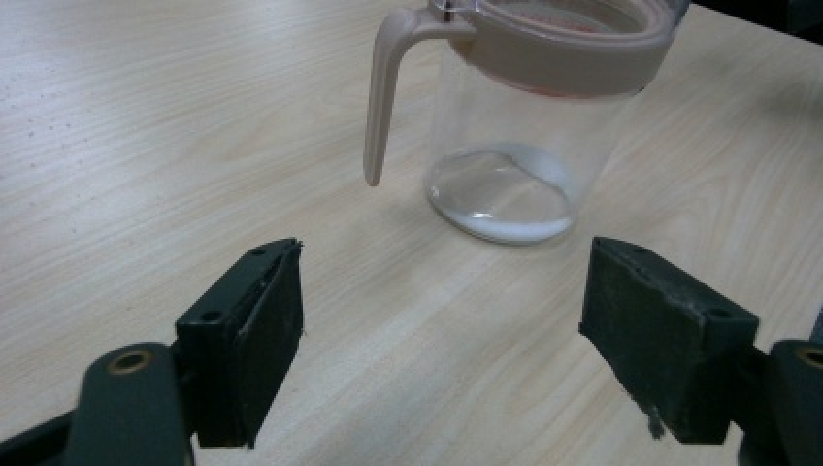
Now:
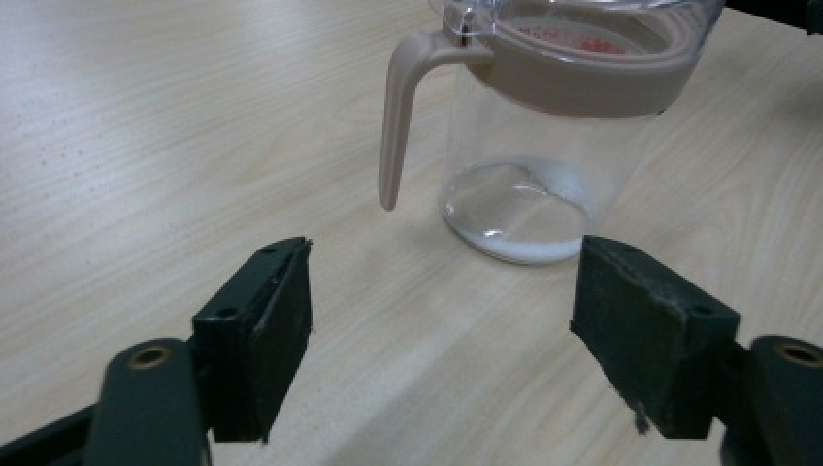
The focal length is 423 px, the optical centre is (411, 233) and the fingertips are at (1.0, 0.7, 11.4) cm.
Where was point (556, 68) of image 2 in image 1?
[535, 45]
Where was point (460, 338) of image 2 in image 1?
[439, 310]
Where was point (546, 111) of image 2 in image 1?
[527, 89]
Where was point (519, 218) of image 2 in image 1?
[502, 200]
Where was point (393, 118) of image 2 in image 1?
[378, 91]
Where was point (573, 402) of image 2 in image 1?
[546, 372]
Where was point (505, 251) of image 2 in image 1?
[486, 230]
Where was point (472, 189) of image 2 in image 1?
[456, 171]
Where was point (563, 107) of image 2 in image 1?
[544, 85]
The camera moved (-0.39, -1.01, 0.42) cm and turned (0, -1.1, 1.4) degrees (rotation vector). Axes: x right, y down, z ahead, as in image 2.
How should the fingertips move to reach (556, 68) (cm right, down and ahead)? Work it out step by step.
Same point in image 1: (535, 45)
Lens distortion: small
With the camera's turn undone = (535, 45) rotated by (0, 1.1, -1.4) degrees = (539, 41)
Disparity in y = 41 - 68 = -27 px
Pixels from centre = 41 - 233 = -192 px
Depth = (focal length · move down - pixels from centre · move ahead) / disparity = (423 · (-1.01) - (-192) · 0.42) / (-27) = (-427.23 - (-80.64)) / (-27) = -346.59 / (-27) = 12.8 cm
Right of the camera = (x - centre x) · depth / focal length = (556 - 411) · 12.8 / 423 = 4.4 cm
Down from the camera = (y - centre y) · depth / focal length = (68 - 233) · 12.8 / 423 = -5.0 cm
Offset = (right, down, depth) - fingertips = (4.4, -5.0, 12.8) - (1.0, 0.7, 11.4) = (3.4, -5.7, 1.4) cm
Is that point where the fingertips would close? no
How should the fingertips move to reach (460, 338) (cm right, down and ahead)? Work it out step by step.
Same point in image 1: (439, 310)
Lens distortion: small
With the camera's turn undone = (439, 310) rotated by (0, 1.1, -1.4) degrees = (449, 309)
Disparity in y = 309 - 338 = -29 px
Pixels from centre = 309 - 233 = 76 px
Depth = (focal length · move down - pixels from centre · move ahead) / disparity = (423 · (-1.01) - 76 · 0.42) / (-29) = (-427.23 - 31.92) / (-29) = -459.15 / (-29) = 15.8 cm
Right of the camera = (x - centre x) · depth / focal length = (460 - 411) · 15.8 / 423 = 1.8 cm
Down from the camera = (y - centre y) · depth / focal length = (338 - 233) · 15.8 / 423 = 3.9 cm
Offset = (right, down, depth) - fingertips = (1.8, 3.9, 15.8) - (1.0, 0.7, 11.4) = (0.8, 3.2, 4.4) cm
Is that point where the fingertips would close? no
